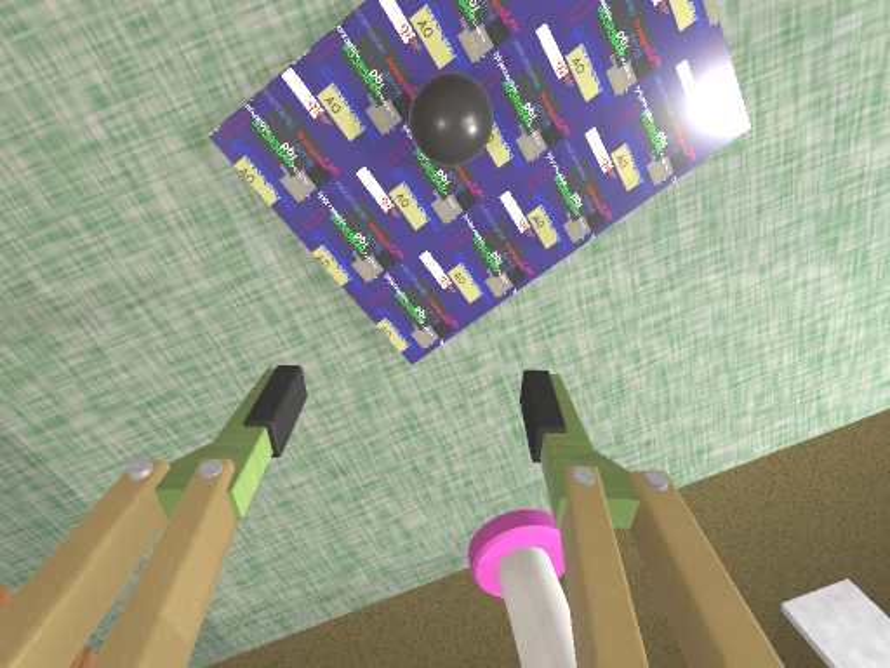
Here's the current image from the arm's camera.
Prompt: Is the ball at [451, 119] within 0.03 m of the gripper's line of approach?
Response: No.

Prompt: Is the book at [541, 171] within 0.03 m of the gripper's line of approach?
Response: No.

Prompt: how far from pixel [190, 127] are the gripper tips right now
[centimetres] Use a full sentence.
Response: The separation between the fingertips and pixel [190, 127] measures 19.6 cm.

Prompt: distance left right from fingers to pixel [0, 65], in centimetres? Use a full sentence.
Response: The lateral shift required before the jaws line up with pixel [0, 65] is 19.8 cm to the left.

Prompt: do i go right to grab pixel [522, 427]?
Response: Yes.

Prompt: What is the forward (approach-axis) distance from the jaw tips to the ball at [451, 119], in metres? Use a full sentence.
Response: The along-axis distance from the fingertips to the ball at [451, 119] works out to 0.107 m.

